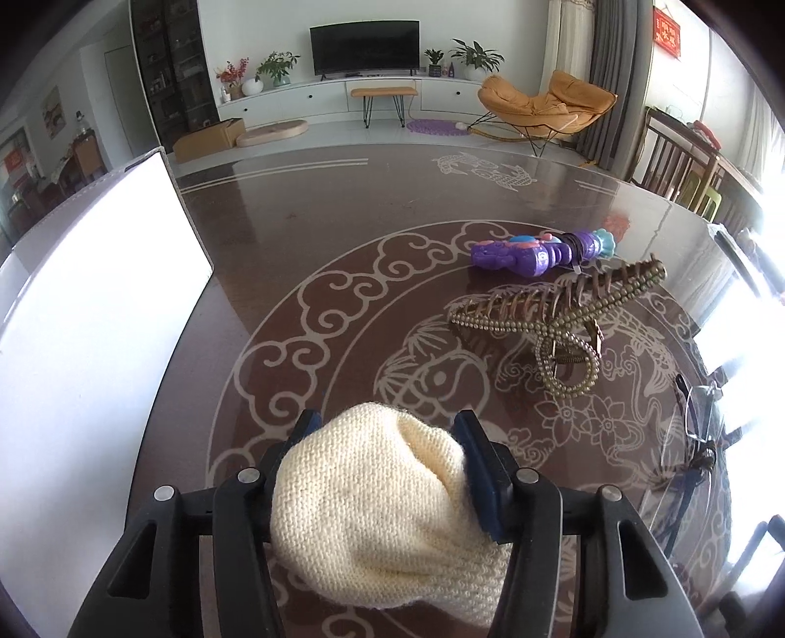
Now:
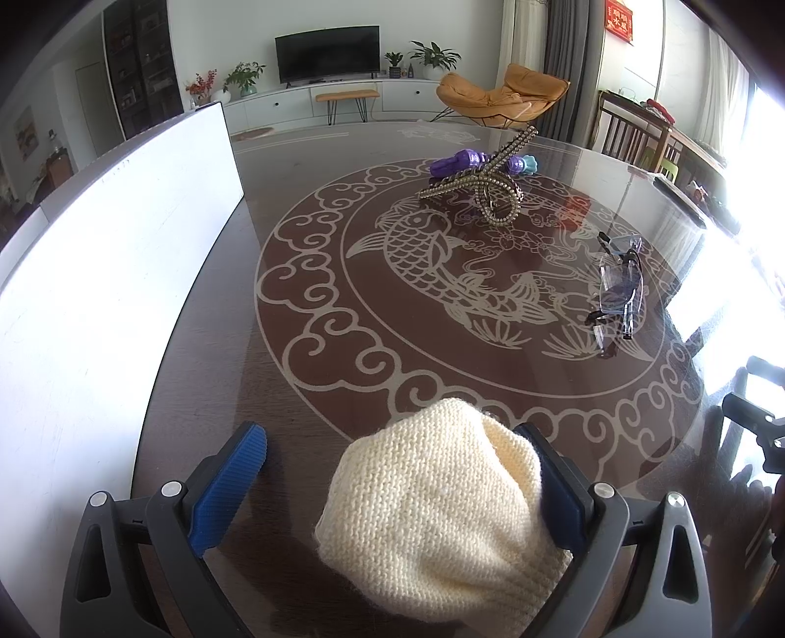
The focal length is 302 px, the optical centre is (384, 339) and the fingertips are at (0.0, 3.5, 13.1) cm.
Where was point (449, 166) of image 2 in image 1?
[503, 269]
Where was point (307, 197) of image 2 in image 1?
[289, 295]
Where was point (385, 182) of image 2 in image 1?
[403, 276]
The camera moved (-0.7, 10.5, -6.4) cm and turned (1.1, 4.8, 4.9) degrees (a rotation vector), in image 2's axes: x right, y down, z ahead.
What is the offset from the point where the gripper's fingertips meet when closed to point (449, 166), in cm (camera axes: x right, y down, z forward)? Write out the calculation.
Match in image 1: (503, 269)
Lens distortion: too large to triangulate
Depth ≈ 22.0 cm
Right of the camera ≈ 5.4 cm
Down from the camera ≈ -14.6 cm
Offset = (right, down, depth) − fingertips = (5.4, -14.6, 22.0) − (0.0, 3.5, 13.1) = (5.4, -18.1, 8.9) cm
Would closing now pinch that exact spot? no
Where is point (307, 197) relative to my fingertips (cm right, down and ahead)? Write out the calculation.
Match in image 1: (289, 295)
Lens distortion: too large to triangulate
Depth ≈ 23.0 cm
Right of the camera ≈ -6.6 cm
Down from the camera ≈ -12.1 cm
Offset = (right, down, depth) − fingertips = (-6.6, -12.1, 23.0) − (0.0, 3.5, 13.1) = (-6.6, -15.6, 9.9) cm
Would closing now pinch that exact spot? no
